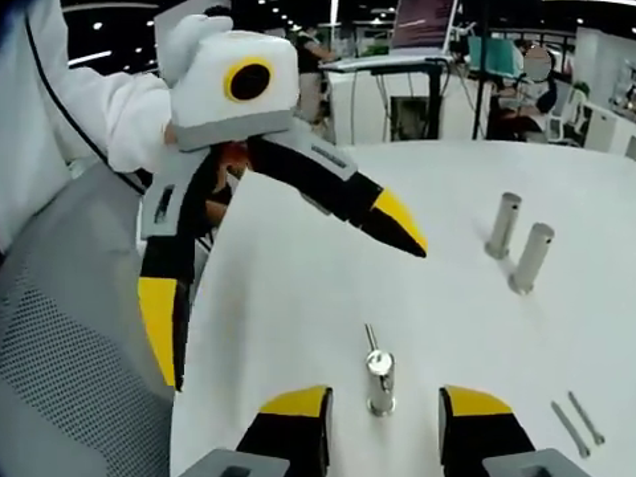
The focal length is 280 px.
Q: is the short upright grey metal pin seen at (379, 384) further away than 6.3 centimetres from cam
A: Yep
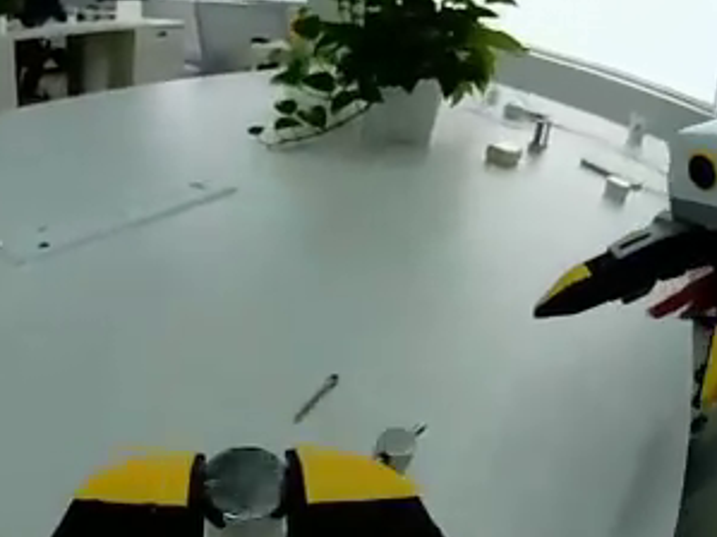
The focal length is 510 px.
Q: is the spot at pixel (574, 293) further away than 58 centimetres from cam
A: Nope
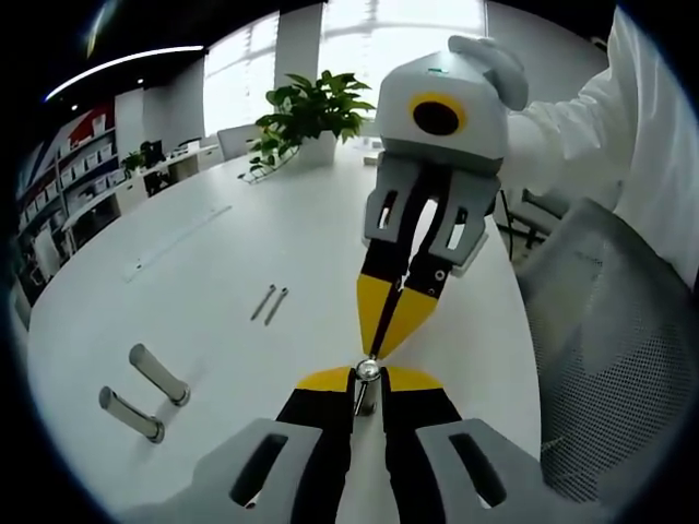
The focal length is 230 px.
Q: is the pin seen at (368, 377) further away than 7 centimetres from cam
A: Yep
